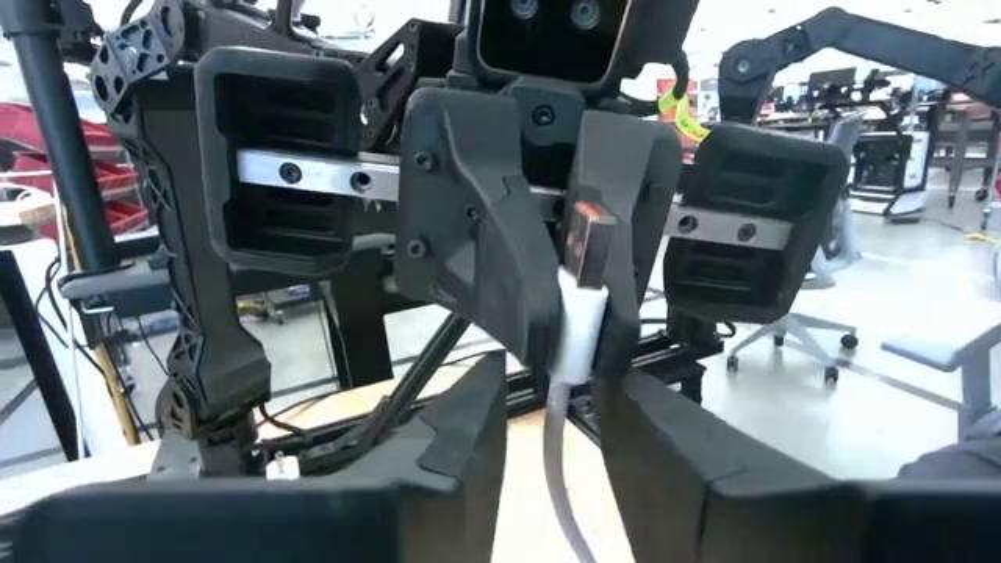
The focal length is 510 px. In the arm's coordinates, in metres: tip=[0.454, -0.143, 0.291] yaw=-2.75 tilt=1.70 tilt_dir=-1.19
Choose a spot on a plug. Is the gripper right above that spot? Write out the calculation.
Plug: pixel (584, 282)
Spot straight below the gripper: (551, 374)
Offset right in the image: about 0.007 m
Offset up in the image: about -0.007 m (as if seen from straight overhead; perspective puts the point's pixel above the landing spot)
Image right, in the arm's axes = (cos(yaw), sin(yaw)) = (cos(-2.75), sin(-2.75)) = (-0.924, -0.382)
Image up, in the arm's axes = (-sin(yaw), cos(yaw)) = (0.382, -0.924)
Move = offset right * image right + offset up * image up = 0.007 * (-0.924, -0.382) + (-0.007) * (0.382, -0.924) = (-0.009, 0.004) m
Goal = tip + move = (0.454, -0.143) + (-0.009, 0.004) = (0.445, -0.139) m
Distance to move = sqrt((-0.009)^2 + 0.004^2) = 0.010 m
Lined up (within 0.02 m)? 0.010 < 0.02, so yes
